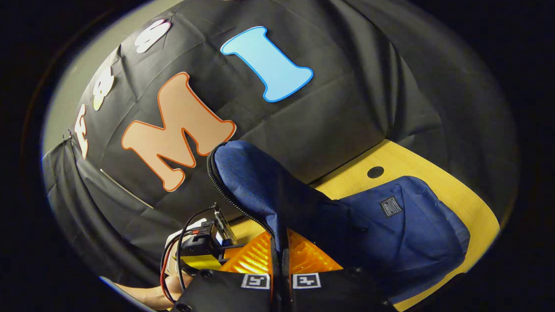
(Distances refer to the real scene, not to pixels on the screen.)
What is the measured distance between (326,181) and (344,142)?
6.35 inches

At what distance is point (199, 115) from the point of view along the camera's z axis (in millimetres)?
421

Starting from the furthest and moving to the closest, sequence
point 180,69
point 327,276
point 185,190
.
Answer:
point 185,190 > point 180,69 > point 327,276

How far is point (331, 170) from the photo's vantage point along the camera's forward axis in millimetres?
512

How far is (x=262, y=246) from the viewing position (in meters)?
0.100

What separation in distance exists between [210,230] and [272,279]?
0.174 meters

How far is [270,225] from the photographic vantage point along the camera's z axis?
11.1cm

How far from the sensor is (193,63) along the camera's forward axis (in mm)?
365

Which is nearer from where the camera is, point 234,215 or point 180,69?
point 180,69

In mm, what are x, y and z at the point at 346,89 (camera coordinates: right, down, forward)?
(198, -222, 395)

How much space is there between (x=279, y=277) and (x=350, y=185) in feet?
1.420

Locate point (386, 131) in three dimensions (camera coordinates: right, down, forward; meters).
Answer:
(0.383, -0.104, 0.460)

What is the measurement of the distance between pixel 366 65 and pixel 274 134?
0.392 metres

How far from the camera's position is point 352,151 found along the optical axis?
48.2 centimetres

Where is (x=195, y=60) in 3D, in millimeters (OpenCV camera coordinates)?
(-255, -340, 362)

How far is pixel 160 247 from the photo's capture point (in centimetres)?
55.5

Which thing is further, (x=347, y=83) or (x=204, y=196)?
(x=204, y=196)

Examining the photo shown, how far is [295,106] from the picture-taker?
1.375 feet

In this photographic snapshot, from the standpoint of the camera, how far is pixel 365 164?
0.462m

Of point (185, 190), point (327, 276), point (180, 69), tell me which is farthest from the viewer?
point (185, 190)

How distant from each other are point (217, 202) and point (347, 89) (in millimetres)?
630

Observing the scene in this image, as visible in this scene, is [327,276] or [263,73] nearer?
[327,276]

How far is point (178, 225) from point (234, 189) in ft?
2.246
